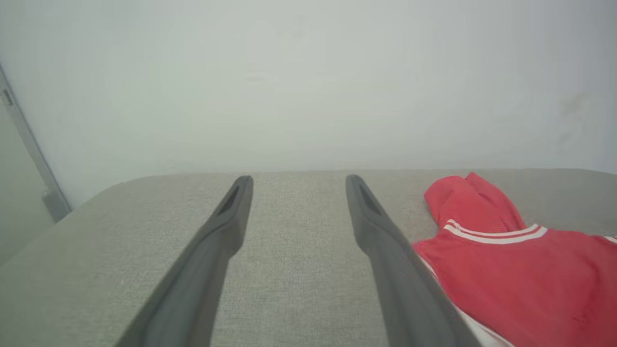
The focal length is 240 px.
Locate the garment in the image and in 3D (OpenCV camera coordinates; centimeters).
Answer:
(520, 270), at (20.2, 9.7, 21.0)

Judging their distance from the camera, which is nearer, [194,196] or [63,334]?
[63,334]

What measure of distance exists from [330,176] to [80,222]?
407 millimetres

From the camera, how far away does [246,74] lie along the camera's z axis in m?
0.544

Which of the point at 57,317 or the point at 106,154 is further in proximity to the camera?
the point at 106,154

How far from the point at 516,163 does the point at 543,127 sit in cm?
11.5

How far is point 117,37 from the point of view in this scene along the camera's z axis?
19.70 inches

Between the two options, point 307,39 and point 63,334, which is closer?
point 63,334

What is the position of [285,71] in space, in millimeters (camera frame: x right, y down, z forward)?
(-48, -222, 541)

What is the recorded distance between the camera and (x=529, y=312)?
175 millimetres

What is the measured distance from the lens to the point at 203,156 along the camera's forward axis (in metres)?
0.633

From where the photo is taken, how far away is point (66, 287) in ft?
0.778

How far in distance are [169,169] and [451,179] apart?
2.187 ft

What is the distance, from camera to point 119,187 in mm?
447

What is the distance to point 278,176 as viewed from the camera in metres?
0.453

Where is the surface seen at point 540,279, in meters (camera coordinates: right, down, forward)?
(0.213, 0.101, 0.199)

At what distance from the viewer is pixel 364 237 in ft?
0.267

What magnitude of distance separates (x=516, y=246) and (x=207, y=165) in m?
0.645
